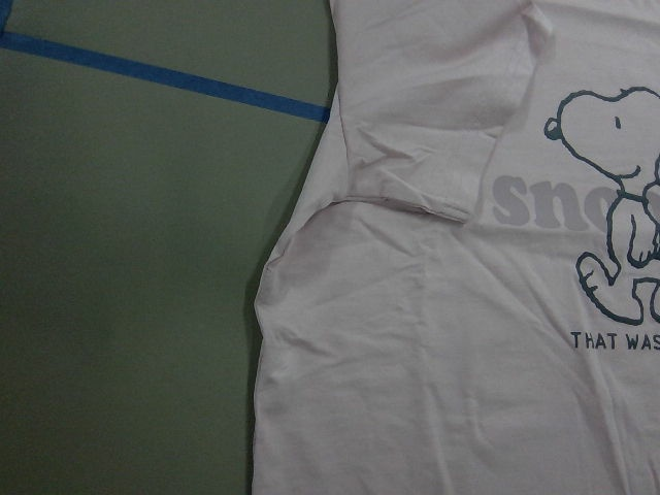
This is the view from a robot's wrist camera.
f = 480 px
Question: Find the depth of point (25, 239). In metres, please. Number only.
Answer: 0.250

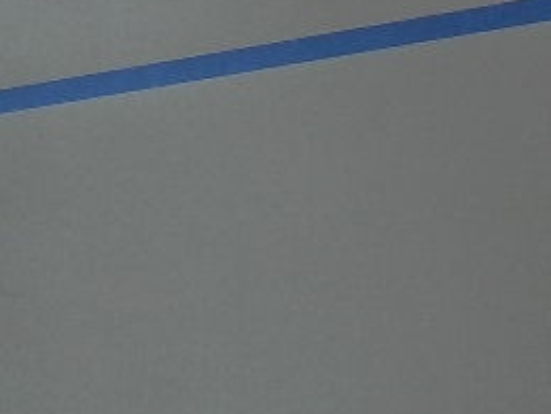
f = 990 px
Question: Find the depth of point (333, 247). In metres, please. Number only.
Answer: 0.393

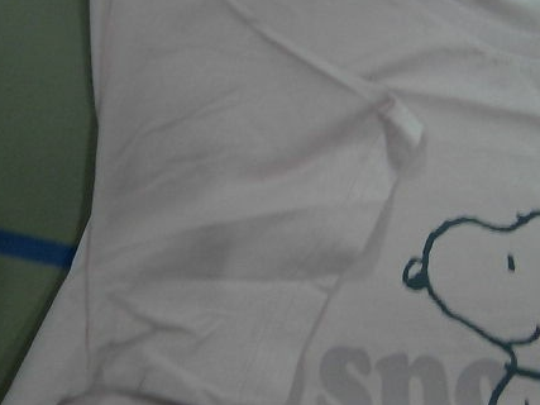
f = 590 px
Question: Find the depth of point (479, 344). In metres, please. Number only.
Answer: 0.292

